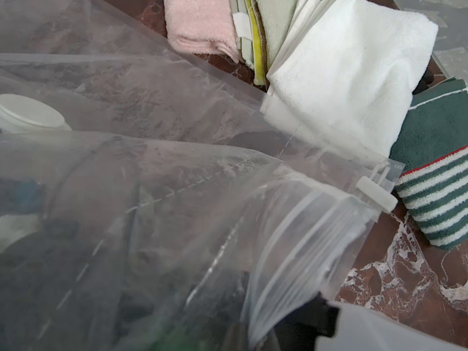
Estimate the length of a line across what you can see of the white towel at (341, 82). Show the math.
Physical size ~ 17.1 cm
Edge pixels: (320, 134), (375, 4)
Size in pixels = sqrt((375 - 320)**2 + (134 - 4)**2) = 141 px
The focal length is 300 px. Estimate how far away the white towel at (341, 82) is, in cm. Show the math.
Depth = focal length * physical size / size in pixels = 300 * 17.1 / 141 = 36.4 cm
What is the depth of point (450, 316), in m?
0.357
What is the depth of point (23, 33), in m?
0.323
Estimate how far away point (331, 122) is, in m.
0.366
